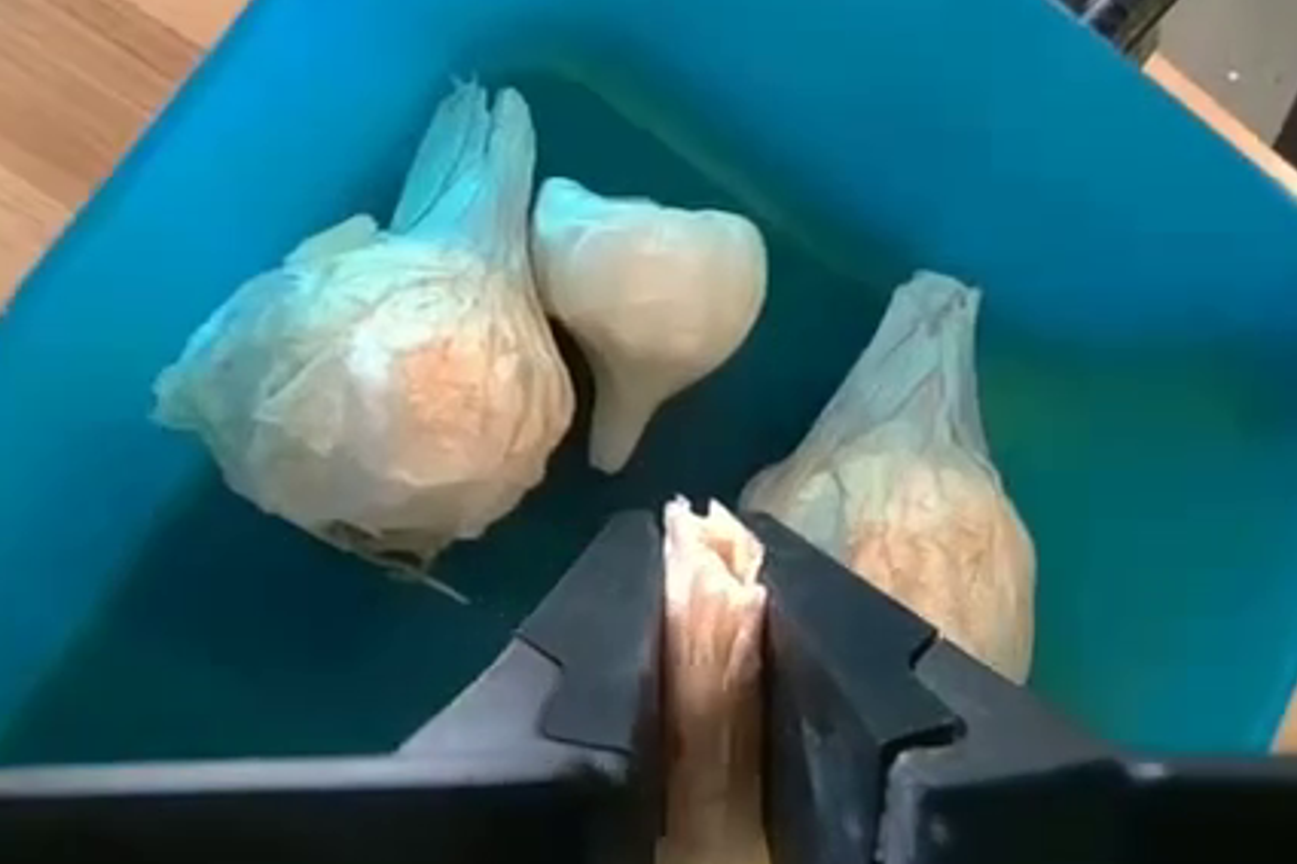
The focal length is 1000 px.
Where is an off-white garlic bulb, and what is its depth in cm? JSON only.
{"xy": [367, 386], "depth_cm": 10.8}
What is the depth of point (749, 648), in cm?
8.9
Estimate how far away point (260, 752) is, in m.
0.140
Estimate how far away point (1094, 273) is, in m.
0.138
